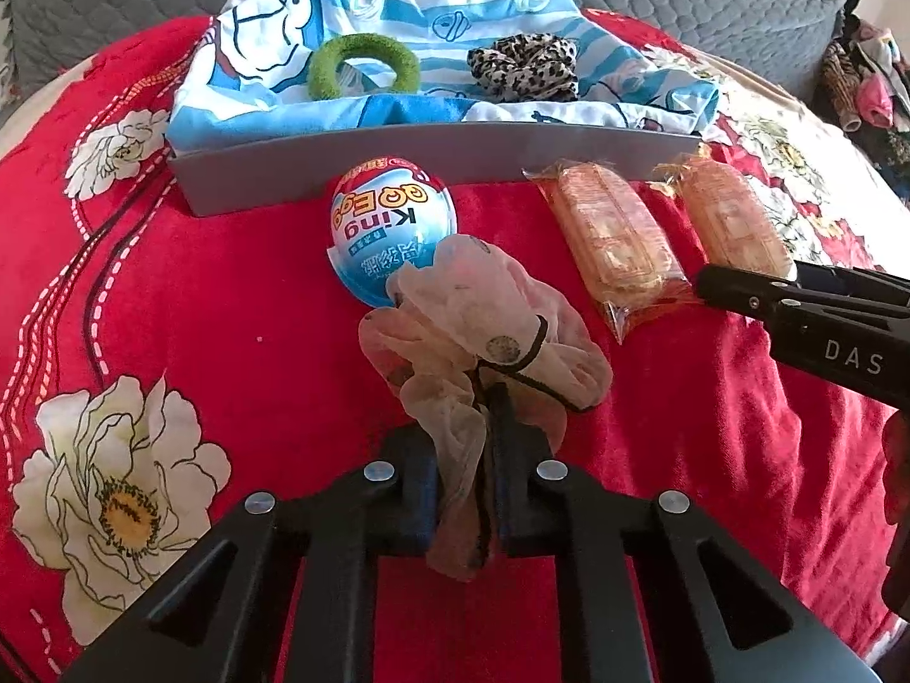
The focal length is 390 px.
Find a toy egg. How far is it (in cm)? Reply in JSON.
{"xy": [392, 212], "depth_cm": 13.0}
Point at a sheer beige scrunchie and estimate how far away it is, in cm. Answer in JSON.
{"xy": [467, 309], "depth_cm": 10.8}
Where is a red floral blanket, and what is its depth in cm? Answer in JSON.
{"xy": [160, 363], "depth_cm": 12.0}
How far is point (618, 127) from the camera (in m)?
0.19
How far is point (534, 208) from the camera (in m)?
0.19
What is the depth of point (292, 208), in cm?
17.3
